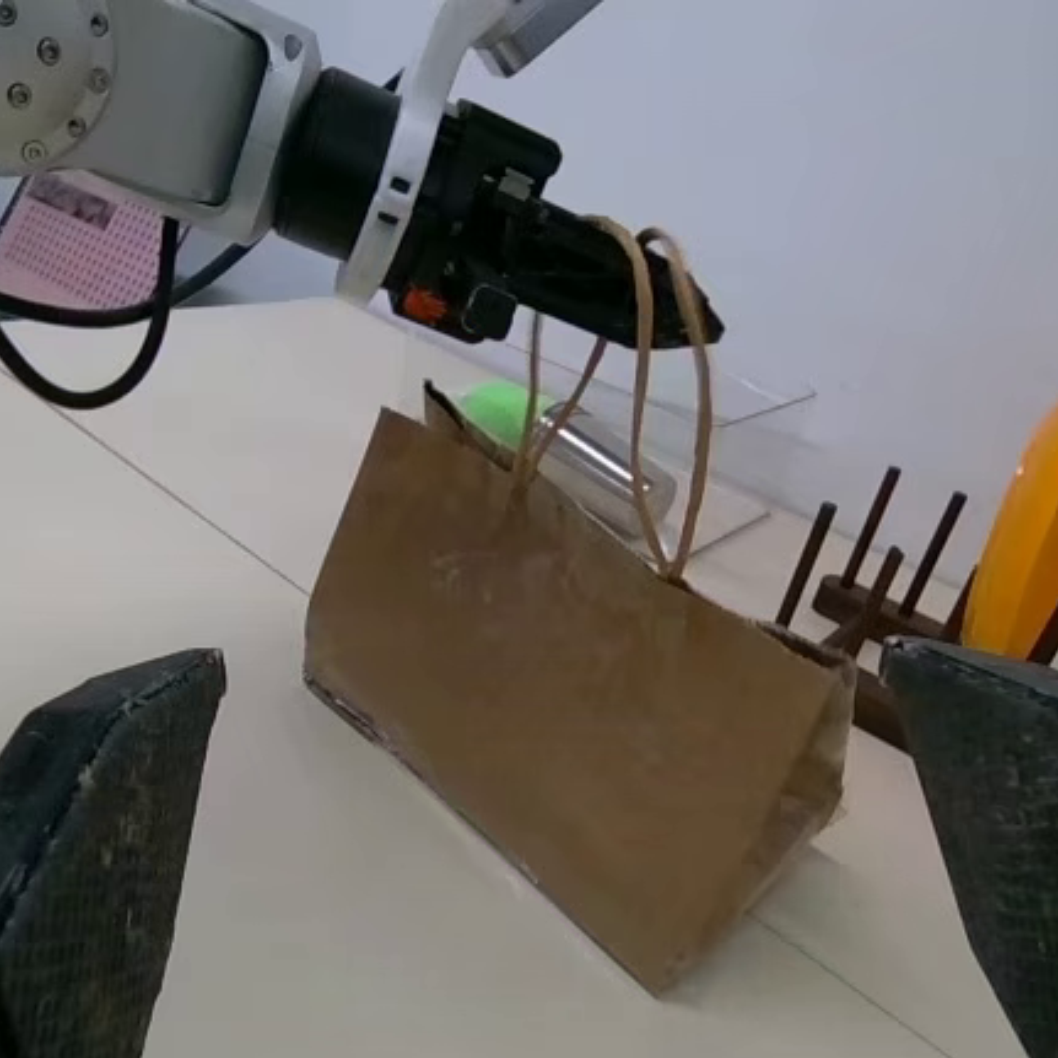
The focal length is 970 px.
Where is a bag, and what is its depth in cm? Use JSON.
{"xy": [565, 691], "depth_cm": 31.3}
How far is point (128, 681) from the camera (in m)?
0.09
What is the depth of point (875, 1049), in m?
0.30
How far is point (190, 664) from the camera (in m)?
0.09
